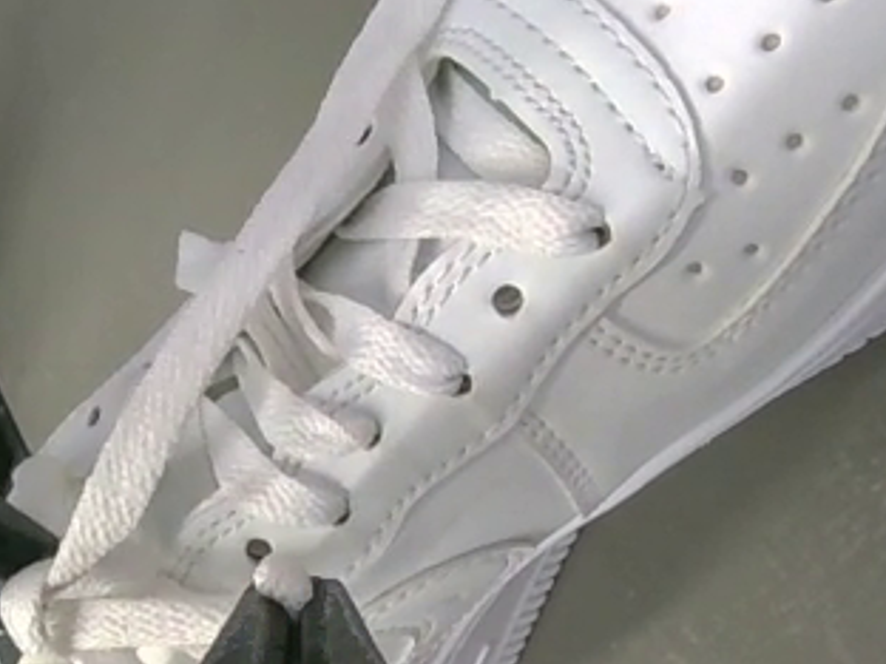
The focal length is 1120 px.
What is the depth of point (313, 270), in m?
0.163
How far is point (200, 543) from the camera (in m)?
0.163
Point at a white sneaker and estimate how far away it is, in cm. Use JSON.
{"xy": [728, 43], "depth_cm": 12.7}
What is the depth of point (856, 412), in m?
0.186
